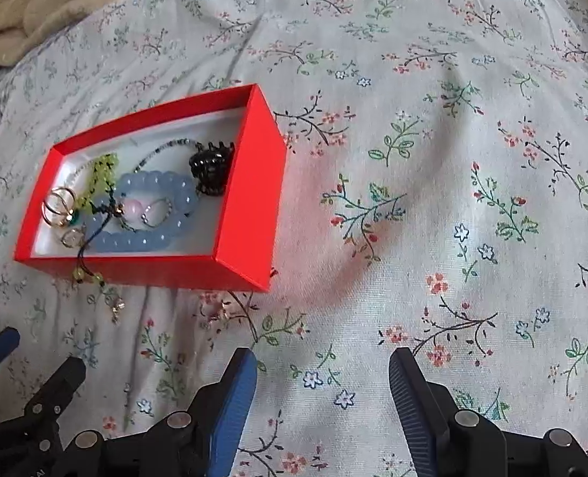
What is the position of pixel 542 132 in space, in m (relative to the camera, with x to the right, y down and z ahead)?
(0.164, -0.078, 0.168)

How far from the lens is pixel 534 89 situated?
0.592 feet

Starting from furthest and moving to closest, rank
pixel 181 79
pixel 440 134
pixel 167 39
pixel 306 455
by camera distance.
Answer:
pixel 167 39 > pixel 181 79 > pixel 440 134 > pixel 306 455

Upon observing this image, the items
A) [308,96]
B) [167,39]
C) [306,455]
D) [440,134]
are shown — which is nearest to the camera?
[306,455]

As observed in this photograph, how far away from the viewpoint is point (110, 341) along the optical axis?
7.41 inches

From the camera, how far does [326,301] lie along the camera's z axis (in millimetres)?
158

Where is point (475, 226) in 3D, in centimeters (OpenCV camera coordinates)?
(9.6, -0.8, 15.7)

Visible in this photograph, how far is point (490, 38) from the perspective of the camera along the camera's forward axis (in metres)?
0.23

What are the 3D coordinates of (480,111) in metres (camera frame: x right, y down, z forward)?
(0.120, -0.088, 0.181)

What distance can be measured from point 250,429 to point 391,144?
0.18 meters

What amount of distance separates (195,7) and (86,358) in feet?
1.27

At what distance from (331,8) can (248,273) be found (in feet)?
1.00

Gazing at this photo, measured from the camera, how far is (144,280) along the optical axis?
176 mm

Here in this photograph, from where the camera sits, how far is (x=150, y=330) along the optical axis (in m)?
0.18

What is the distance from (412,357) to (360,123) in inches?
5.95

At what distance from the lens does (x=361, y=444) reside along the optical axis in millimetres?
129

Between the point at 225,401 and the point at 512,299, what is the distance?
0.14 meters

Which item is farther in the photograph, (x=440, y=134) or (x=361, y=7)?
(x=361, y=7)

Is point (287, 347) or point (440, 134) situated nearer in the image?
point (287, 347)

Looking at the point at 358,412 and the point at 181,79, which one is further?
the point at 181,79

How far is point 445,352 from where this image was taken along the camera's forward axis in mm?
139

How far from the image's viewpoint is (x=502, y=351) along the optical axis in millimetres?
131

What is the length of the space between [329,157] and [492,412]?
16.8 centimetres
